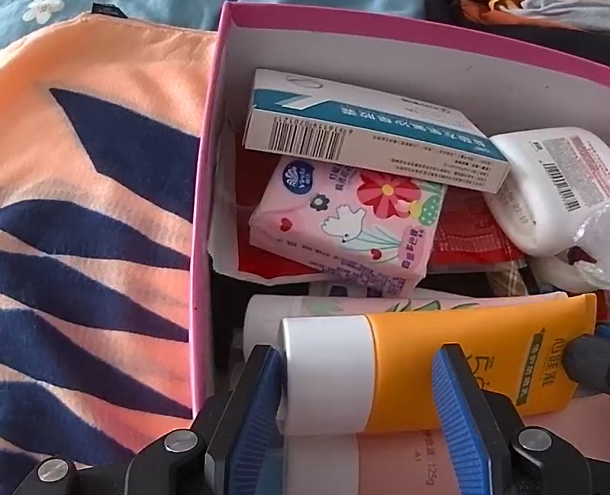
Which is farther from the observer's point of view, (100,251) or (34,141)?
(34,141)

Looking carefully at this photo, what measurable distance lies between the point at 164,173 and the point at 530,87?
0.226m

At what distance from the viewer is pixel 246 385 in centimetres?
10.2

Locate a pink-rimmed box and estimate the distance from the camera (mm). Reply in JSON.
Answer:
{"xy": [429, 30], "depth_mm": 198}

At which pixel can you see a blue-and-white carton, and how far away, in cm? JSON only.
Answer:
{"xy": [372, 132], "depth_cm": 17.6}

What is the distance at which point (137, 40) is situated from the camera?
1.074 ft

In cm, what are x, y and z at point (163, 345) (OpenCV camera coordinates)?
(-7.1, 4.8, 21.2)

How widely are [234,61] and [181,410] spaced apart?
17.1 cm

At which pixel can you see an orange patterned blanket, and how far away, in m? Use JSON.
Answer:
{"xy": [31, 240], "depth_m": 0.227}

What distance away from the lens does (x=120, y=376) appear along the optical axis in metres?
0.203

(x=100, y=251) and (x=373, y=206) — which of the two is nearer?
(x=373, y=206)

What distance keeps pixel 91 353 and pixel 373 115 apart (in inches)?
7.02

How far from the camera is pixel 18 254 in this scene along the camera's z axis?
21.9 cm

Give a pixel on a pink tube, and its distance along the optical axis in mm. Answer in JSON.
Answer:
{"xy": [399, 478], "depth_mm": 134}

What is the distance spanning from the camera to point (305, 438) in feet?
0.458

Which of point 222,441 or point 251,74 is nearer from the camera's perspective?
point 222,441

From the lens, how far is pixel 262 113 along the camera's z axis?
168 mm

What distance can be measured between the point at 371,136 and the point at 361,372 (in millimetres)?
99

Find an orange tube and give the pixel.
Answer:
(477, 359)

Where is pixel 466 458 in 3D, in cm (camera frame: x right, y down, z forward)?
(3.1, 4.2, 7.8)

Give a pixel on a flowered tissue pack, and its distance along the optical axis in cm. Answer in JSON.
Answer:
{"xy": [357, 226], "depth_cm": 17.9}

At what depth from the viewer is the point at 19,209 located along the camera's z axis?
23.5cm

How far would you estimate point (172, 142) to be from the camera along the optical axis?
0.276 metres
